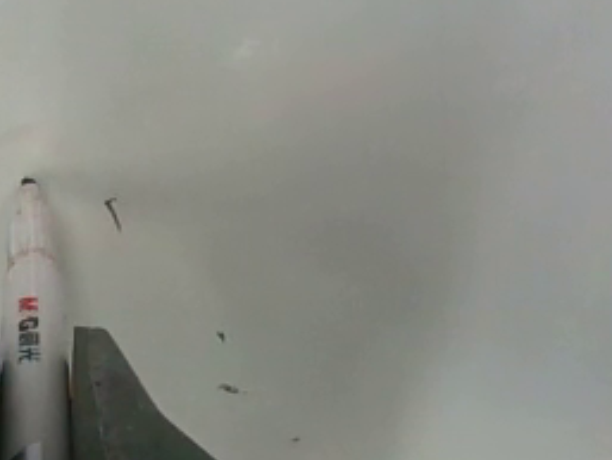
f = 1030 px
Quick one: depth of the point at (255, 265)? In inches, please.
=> Approximately 8.1 in
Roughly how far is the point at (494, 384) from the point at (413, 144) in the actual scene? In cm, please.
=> Approximately 5.9 cm
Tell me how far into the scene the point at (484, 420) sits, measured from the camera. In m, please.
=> Approximately 0.234 m
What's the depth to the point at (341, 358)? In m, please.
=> Approximately 0.219 m
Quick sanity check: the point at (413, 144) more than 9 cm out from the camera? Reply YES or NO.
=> YES
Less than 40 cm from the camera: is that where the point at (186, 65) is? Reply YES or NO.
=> YES
